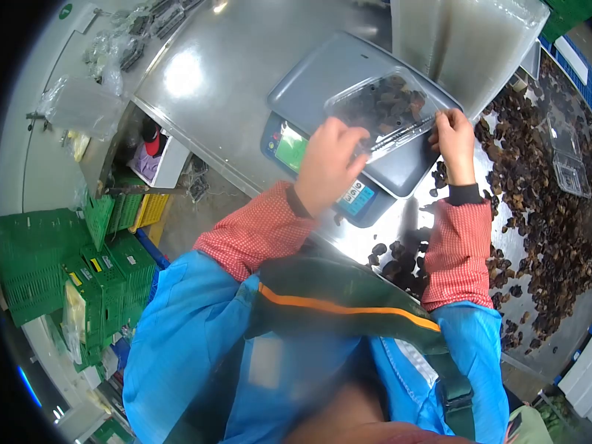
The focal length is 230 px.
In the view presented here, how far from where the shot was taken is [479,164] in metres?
0.421

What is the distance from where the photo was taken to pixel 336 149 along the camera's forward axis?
290mm

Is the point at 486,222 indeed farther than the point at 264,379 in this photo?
Yes

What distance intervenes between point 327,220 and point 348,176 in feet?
0.754

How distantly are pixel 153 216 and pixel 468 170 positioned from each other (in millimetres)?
1717

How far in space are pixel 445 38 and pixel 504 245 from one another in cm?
52.5

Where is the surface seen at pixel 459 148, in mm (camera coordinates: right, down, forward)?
(229, -107, 251)

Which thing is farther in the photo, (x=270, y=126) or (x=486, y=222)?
(x=270, y=126)

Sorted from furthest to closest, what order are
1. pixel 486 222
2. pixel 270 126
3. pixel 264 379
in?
pixel 270 126 → pixel 486 222 → pixel 264 379

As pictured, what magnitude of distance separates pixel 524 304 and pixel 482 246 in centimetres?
47.9

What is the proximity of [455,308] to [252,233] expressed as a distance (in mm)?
308

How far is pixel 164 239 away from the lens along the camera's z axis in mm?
1506

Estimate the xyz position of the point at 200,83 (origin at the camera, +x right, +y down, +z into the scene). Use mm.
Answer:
(-321, -425, 571)

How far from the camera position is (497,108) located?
0.365 meters

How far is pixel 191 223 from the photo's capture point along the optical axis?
4.741ft

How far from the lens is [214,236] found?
1.040 feet

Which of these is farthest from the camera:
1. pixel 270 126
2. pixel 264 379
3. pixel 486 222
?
pixel 270 126

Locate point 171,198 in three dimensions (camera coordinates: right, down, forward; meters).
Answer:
(-0.914, -0.161, 1.472)

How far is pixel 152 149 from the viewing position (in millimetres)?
1006

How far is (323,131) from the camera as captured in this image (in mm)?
301

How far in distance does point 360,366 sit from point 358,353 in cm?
1.5

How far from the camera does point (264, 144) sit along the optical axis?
49.9 centimetres
